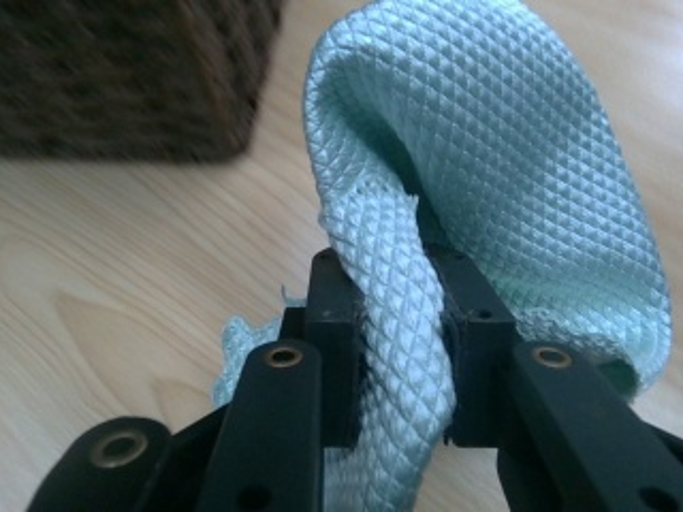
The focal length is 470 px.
Pixel (210, 395) sits 0.162 meters from the camera.
In this image, the depth of pixel (404, 429) is roughly 0.070 meters.
The nearer to the camera, of pixel (154, 43) and pixel (626, 82), is pixel (154, 43).
The camera sees pixel (314, 378) at a depth of 0.065 meters.
The camera sees pixel (71, 406) at a depth of 0.164 meters.
The camera depth at pixel (276, 62) is 0.228 meters.
The distance separating pixel (71, 406) and pixel (210, 395) is roughly 0.050 meters.
